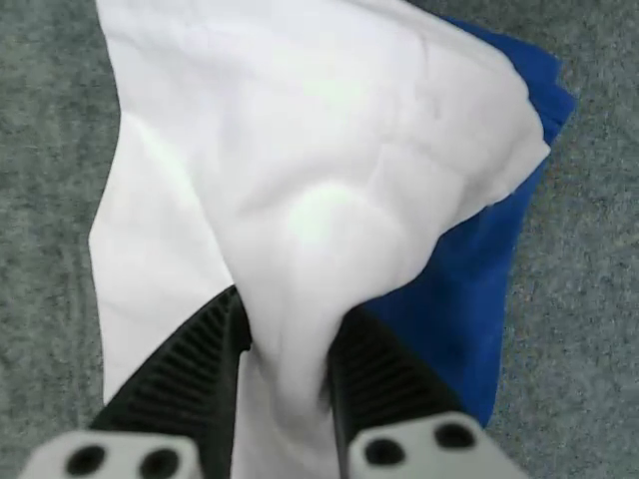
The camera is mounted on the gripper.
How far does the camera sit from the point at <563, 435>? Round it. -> 32 centimeters
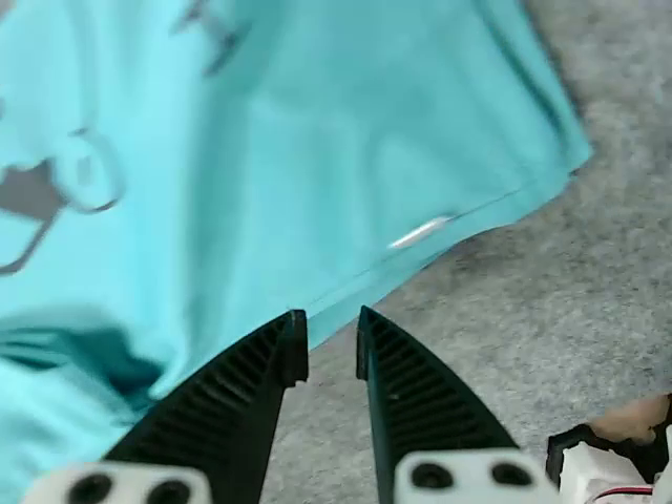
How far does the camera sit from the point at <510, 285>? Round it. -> 19 centimeters
